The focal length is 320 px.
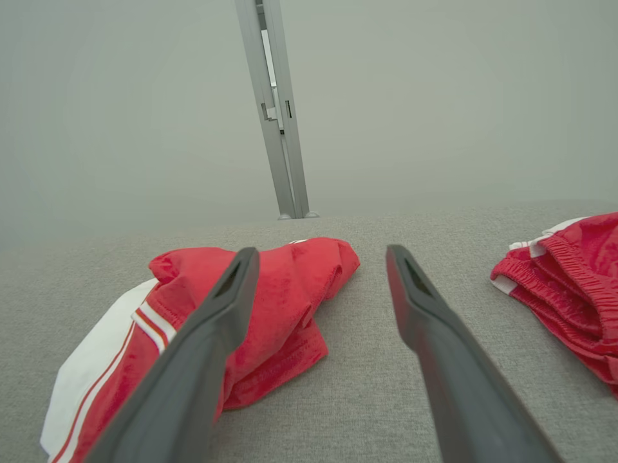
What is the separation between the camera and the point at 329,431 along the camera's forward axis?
0.631 feet

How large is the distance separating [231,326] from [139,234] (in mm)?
473

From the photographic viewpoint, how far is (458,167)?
2.265 ft

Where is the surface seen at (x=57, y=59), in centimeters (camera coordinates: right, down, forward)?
(-54.7, -37.5, 66.6)

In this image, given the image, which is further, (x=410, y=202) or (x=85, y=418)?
(x=410, y=202)

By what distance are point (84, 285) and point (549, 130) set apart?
2.762 feet

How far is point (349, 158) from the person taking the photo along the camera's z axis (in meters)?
0.709

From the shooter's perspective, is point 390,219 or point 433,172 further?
point 433,172

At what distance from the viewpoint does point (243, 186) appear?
30.22 inches

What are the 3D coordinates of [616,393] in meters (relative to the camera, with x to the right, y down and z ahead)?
(0.187, 0.099, 0.183)

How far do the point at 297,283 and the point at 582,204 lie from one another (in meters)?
0.432

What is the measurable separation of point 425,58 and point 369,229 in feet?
1.325

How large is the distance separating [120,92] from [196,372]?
0.808 meters

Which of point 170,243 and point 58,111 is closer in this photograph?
point 170,243

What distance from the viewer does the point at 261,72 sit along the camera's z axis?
0.642 m

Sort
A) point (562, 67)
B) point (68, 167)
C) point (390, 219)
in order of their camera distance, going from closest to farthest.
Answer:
point (390, 219) → point (562, 67) → point (68, 167)

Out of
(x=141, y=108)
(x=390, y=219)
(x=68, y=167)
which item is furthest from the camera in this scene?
(x=68, y=167)

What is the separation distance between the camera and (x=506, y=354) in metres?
0.219

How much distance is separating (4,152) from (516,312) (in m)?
1.129

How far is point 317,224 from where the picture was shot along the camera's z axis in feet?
1.439

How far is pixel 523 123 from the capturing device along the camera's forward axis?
632mm

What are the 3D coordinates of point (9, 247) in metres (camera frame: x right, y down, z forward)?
(-0.925, 0.049, 0.948)

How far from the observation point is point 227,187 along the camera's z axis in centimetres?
77.4
